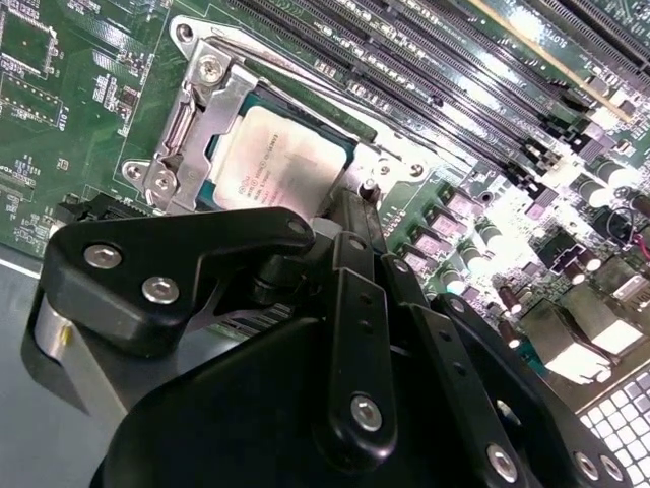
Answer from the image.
1. Nearer to camera: pixel (136, 400), or the cpu at (280, 164)?
pixel (136, 400)
2. How far does the camera sit from pixel (427, 261)? Answer in centimeters.
17.2
3. How much distance separates the camera from pixel (65, 281)? Answer in centimeters.
6.8
4. Say the depth of pixel (463, 239). Answer in centimeters.
17.3
5. Need depth of pixel (311, 149) from the camera. Answer in centimeters.
14.5
6. Distance from pixel (463, 239) to the cpu at (280, 164)? Answer in centimeters.
8.5
7. Pixel (78, 265) further away than pixel (101, 118)?
no
